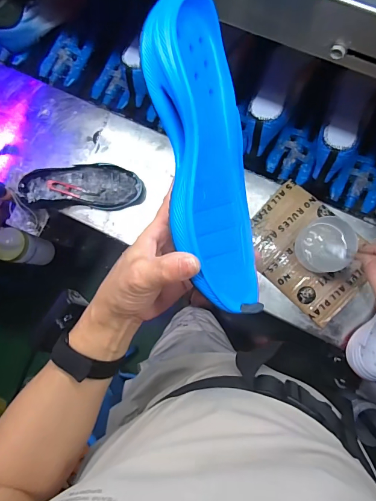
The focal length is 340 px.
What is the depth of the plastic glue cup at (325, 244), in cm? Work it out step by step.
Endpoints: (294, 244), (358, 244)
Actual size ~ 11.7 cm
Size in the image = 358 - 294 = 64 px
Depth = focal length * actual size / size in the image = 340 * 11.7 / 64 = 62.2 cm
